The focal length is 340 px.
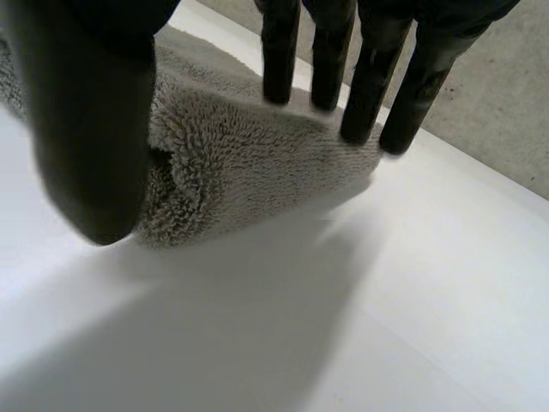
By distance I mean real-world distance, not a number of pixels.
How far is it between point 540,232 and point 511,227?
0.184ft

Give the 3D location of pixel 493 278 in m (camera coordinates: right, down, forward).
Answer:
(0.209, 0.071, 0.316)

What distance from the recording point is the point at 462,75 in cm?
56.1

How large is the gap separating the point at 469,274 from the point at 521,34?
427 millimetres

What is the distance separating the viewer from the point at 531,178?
55.1 centimetres

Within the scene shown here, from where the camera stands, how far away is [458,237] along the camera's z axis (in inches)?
13.65

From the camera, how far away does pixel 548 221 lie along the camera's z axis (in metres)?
0.466

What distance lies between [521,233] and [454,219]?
0.373 feet

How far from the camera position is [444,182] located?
1.446 feet

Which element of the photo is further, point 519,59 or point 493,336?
point 519,59

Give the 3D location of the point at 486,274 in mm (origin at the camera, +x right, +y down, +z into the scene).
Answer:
(204, 67, 317)

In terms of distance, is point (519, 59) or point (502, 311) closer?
point (502, 311)

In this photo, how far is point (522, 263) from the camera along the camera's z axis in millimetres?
356

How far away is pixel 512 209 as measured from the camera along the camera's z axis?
45.7 cm

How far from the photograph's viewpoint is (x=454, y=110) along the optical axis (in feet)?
1.910

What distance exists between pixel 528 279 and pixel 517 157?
0.303 meters

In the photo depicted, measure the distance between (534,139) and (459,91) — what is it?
139 mm

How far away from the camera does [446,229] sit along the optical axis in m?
0.348

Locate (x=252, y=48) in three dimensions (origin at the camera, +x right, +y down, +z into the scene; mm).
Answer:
(-37, -300, 654)

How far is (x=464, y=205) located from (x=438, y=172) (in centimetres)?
6.8

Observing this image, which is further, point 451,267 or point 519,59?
point 519,59
